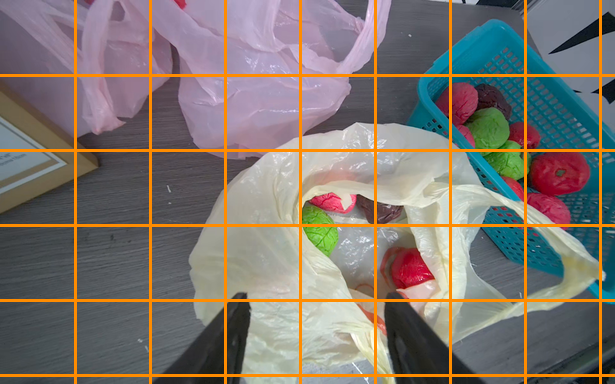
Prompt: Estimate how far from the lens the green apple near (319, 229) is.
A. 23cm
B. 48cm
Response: A

